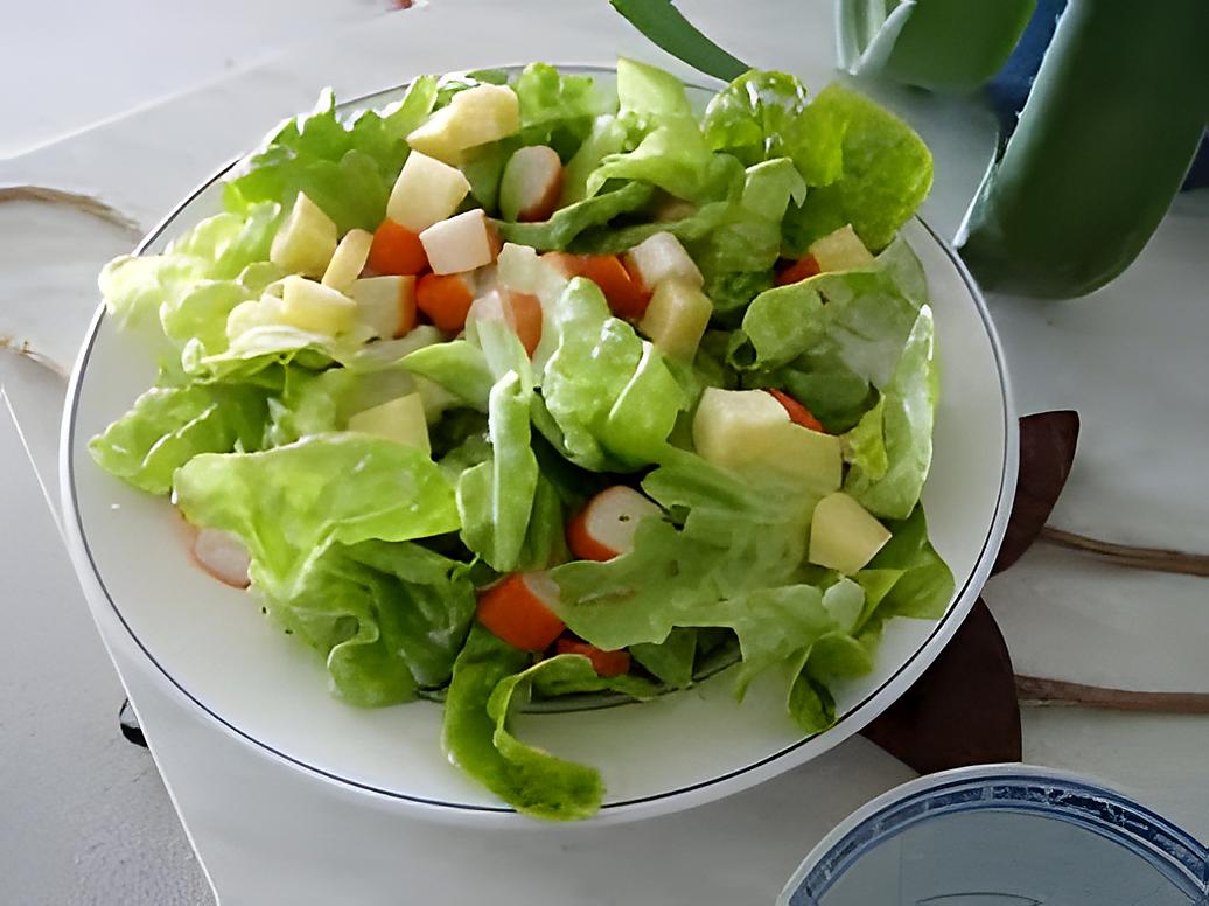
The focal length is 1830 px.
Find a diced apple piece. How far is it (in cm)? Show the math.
Location: (764, 439)
Endpoints: (697, 410), (841, 472)
Apparent size = √((841 − 697)² + (472 − 410)²) = 157 px
Actual size ≈ 4.2 cm
Distance = focal length × actual size / apparent size = 1830 × 4.2 / 157 = 49.0 cm
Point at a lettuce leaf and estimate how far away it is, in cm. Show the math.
Location: (334, 159)
Endpoints: (225, 202), (431, 110)
Apparent size = √((431 − 225)² + (202 − 110)²) = 226 px
Actual size ≈ 6.7 cm
Distance = focal length × actual size / apparent size = 1830 × 6.7 / 226 = 54.3 cm
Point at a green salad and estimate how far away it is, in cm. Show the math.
Location: (557, 398)
Endpoints: (139, 398), (931, 398)
Apparent size = 931 − 139 = 792 px
Actual size ≈ 21.8 cm
Distance = focal length × actual size / apparent size = 1830 × 21.8 / 792 = 50.4 cm
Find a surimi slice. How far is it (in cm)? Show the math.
Location: (608, 523)
Endpoints: (571, 551), (643, 496)
Apparent size = √((643 − 571)² + (551 − 496)²) = 91 px
Actual size ≈ 2.4 cm
Distance = focal length × actual size / apparent size = 1830 × 2.4 / 91 = 48.3 cm
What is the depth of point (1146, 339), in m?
0.59
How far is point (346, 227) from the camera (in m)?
0.55
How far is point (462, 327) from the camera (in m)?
0.53
